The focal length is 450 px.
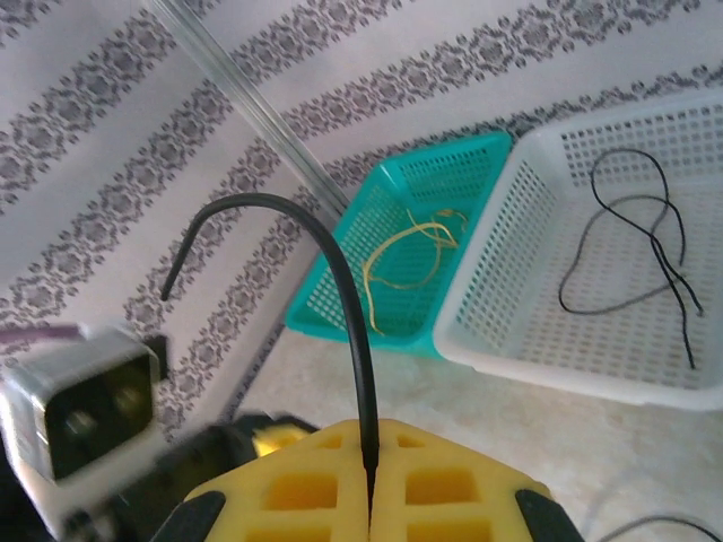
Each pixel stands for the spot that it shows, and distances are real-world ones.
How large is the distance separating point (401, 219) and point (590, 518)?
21.06 inches

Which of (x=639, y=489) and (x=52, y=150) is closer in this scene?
(x=639, y=489)

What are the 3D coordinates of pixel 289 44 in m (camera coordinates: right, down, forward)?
(-0.116, -0.371, 0.709)

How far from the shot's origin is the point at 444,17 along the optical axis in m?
0.566

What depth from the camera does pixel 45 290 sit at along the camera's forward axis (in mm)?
628

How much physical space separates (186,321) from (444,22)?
61.6 cm

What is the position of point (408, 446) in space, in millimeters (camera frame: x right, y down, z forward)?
(8, 31, 79)

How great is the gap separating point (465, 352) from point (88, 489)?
0.331 m

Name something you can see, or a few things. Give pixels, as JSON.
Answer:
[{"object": "black cable", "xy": [342, 262]}]

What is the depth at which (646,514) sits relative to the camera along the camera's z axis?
35.8 cm

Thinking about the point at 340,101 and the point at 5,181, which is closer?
the point at 5,181

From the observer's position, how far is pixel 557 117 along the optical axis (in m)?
0.610

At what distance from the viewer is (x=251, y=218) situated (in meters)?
0.863

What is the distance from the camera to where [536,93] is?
59.4 centimetres

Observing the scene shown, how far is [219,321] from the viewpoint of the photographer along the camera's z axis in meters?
0.821

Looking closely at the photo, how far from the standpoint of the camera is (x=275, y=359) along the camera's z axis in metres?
0.787

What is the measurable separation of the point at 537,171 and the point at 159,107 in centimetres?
60.3

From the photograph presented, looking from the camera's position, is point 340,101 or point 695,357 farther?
point 340,101
